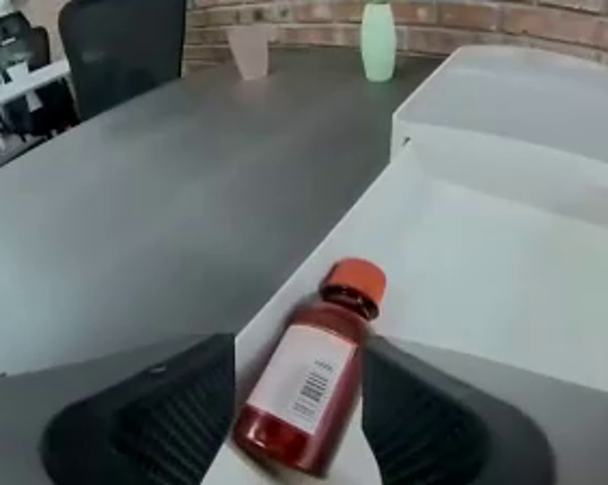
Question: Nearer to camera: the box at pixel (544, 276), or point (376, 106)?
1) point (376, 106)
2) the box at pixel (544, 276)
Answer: 2) the box at pixel (544, 276)

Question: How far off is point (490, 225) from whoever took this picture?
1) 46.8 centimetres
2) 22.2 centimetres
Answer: 2) 22.2 centimetres

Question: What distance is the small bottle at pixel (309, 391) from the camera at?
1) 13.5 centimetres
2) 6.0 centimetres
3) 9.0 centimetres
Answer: 1) 13.5 centimetres

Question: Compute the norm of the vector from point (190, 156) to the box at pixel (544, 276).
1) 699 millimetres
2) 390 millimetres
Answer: 2) 390 millimetres

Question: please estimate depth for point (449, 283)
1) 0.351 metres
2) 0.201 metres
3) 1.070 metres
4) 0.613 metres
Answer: 2) 0.201 metres

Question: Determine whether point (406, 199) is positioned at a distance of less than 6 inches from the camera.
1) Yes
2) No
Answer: 2) No

